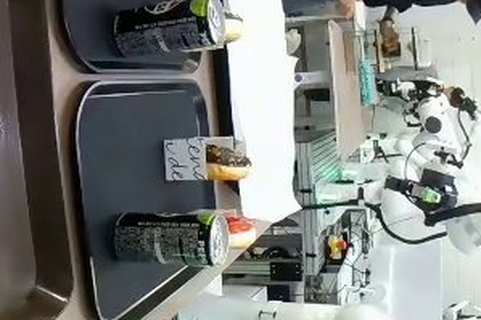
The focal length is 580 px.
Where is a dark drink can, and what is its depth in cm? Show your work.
Location: (185, 238)
Edge pixels: (115, 238), (227, 238)
Size in the image = 227 − 115 = 112 px
Physical size ≈ 11.9 cm
Distance = focal length × physical size ÷ size in the image = 580 × 11.9 ÷ 112 = 61.6 cm
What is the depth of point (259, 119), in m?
0.940
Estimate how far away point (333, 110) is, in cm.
256.9
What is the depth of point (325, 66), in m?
2.563
